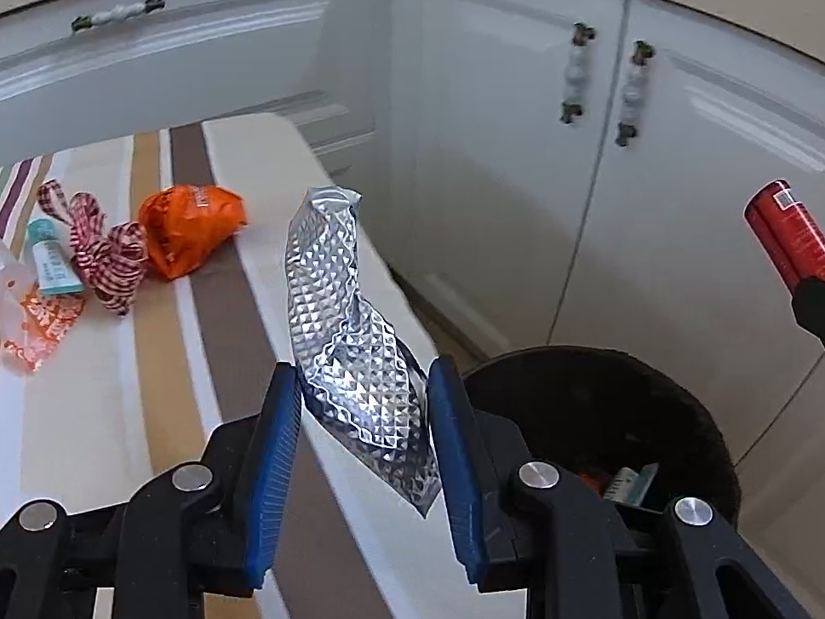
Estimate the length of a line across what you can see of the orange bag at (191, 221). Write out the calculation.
True span ≈ 4.1 cm
Opposite edges: (178, 185), (206, 259)
Span in the image = sqrt((206 - 178)^2 + (259 - 185)^2) = 79 px
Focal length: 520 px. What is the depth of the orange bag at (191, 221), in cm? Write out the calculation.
Depth = focal length * true span / span in the image = 520 * 4.1 / 79 = 27.0 cm
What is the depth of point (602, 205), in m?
0.581
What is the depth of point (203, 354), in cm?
22.0
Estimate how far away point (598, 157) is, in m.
0.561
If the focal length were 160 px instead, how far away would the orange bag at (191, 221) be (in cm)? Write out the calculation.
Depth = focal length * true span / span in the image = 160 * 4.1 / 79 = 8.3 cm
